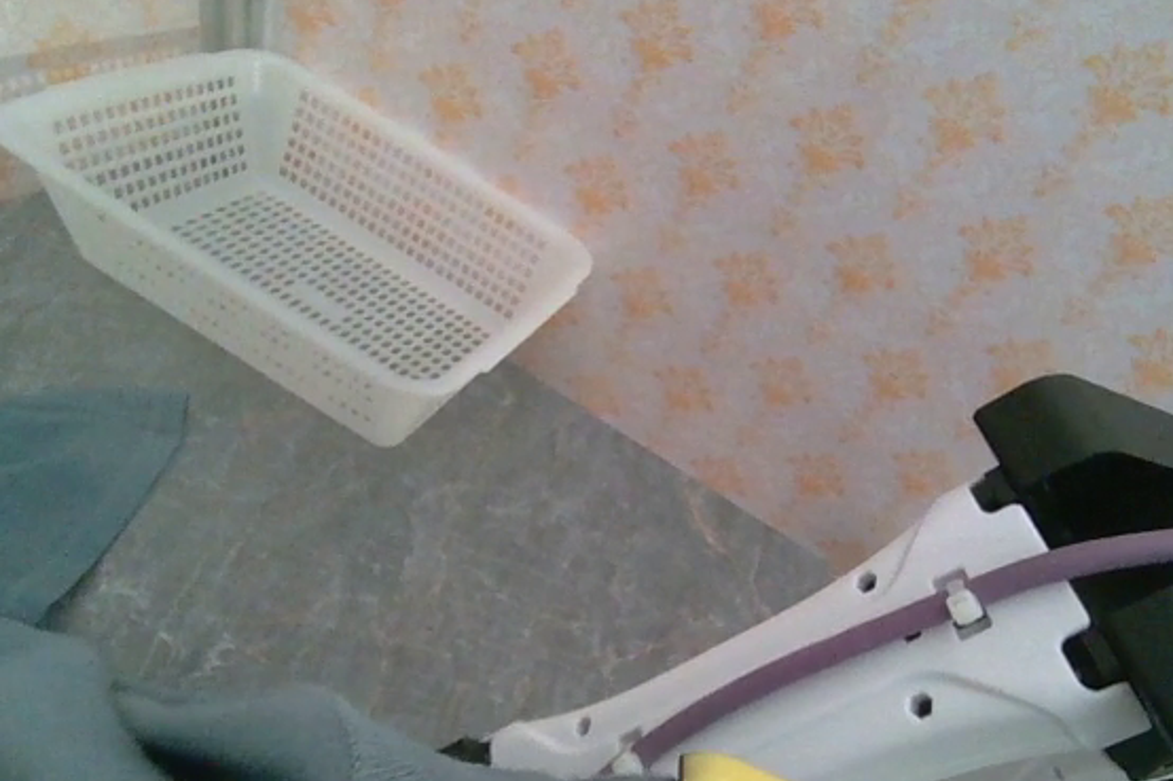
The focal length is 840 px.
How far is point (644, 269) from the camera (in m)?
0.690
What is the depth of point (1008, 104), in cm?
52.5
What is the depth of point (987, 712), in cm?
19.1
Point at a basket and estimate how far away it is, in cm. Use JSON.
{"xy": [289, 221], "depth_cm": 72.0}
